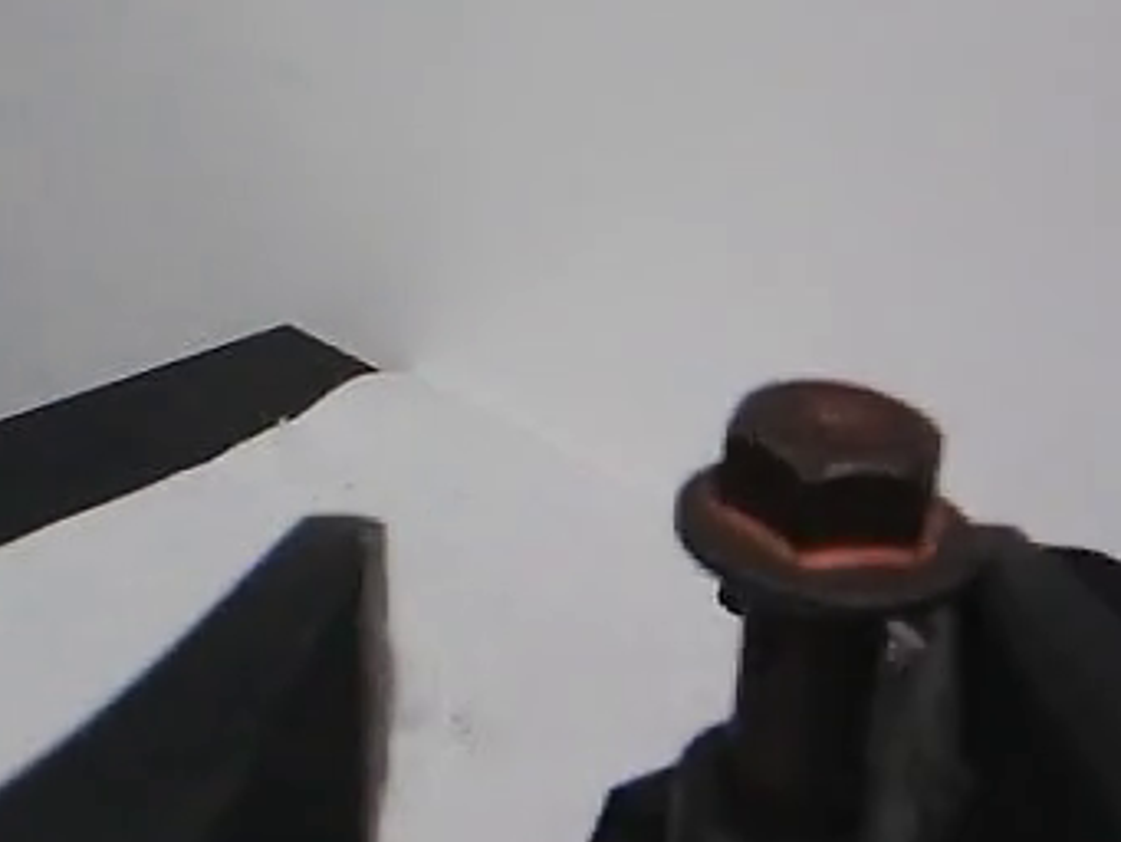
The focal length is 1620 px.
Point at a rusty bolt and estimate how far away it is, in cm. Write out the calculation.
Pixel: (830, 465)
Edge pixels: (726, 444), (936, 497)
Size in pixels = sqrt((936 - 726)**2 + (497 - 444)**2) = 217 px
Real size ~ 1.4 cm
Depth = focal length * real size / size in pixels = 1620 * 1.4 / 217 = 10.5 cm
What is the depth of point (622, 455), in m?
0.786
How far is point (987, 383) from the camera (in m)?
0.687
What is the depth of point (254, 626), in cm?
9.7
